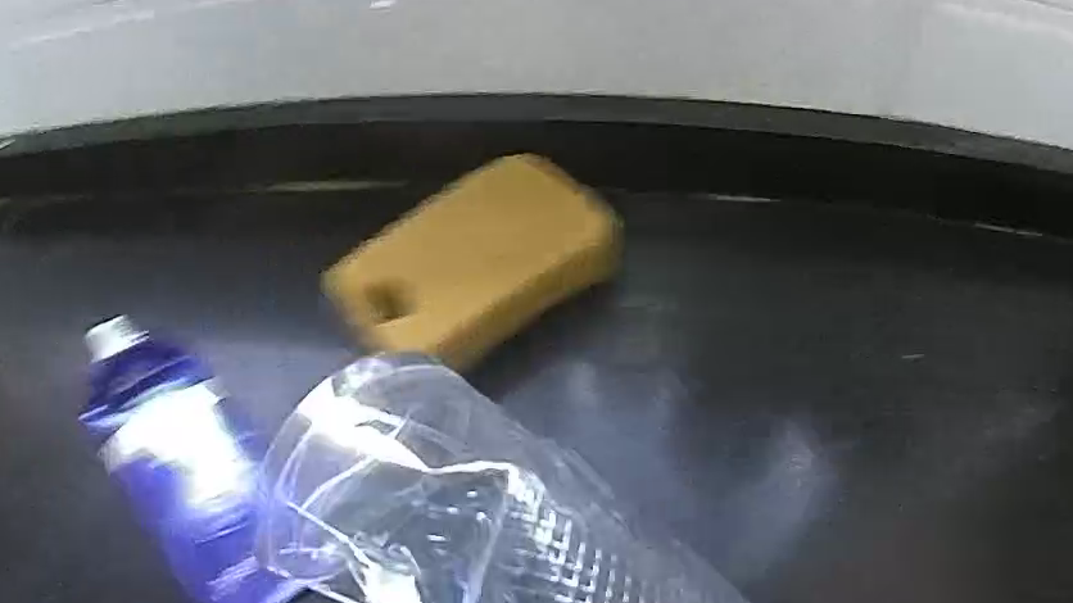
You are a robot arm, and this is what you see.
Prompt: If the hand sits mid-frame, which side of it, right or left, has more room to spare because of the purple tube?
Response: right

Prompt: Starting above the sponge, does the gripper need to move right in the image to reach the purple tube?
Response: no

